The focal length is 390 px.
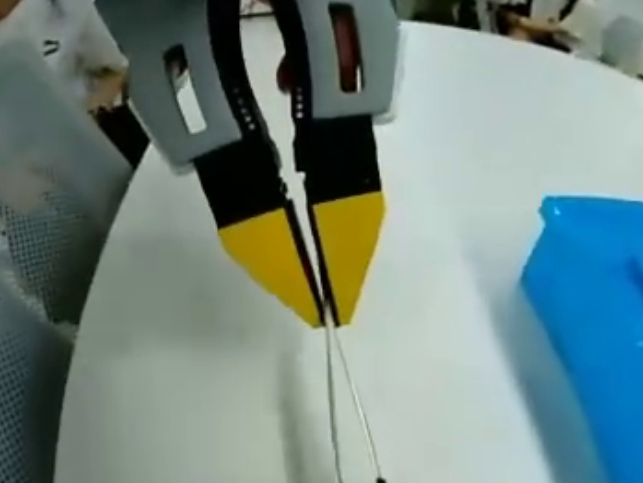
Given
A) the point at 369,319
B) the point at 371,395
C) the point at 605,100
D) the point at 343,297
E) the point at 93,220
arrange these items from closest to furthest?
the point at 343,297 < the point at 371,395 < the point at 369,319 < the point at 93,220 < the point at 605,100

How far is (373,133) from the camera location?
102mm

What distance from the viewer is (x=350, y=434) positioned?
0.138 m

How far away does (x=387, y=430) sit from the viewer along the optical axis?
0.456 ft

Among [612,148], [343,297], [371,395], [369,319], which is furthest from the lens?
[612,148]

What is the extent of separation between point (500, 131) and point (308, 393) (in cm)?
28.7

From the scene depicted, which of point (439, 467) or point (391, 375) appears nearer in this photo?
point (439, 467)

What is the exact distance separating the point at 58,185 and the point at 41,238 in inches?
1.58

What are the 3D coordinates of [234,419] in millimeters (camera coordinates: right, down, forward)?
(-37, 70, 143)

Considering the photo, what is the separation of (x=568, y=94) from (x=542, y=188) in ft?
0.969

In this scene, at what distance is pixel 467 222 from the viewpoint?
0.227 metres

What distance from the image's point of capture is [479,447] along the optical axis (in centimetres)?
13.1

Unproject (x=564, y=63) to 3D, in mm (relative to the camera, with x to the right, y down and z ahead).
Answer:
(428, -363, 575)

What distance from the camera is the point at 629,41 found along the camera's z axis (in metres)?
1.487

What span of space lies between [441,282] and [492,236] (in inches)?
2.16

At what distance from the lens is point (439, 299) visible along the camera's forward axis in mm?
185

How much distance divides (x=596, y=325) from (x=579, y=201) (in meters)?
0.067

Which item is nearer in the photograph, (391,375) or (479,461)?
(479,461)

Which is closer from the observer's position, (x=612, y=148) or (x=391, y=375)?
(x=391, y=375)

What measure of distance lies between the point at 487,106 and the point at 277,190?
335mm

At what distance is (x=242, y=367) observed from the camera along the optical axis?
160 millimetres

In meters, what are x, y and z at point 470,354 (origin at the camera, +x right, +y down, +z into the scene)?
(0.068, 0.050, 0.162)

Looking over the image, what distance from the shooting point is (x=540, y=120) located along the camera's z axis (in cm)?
35.1
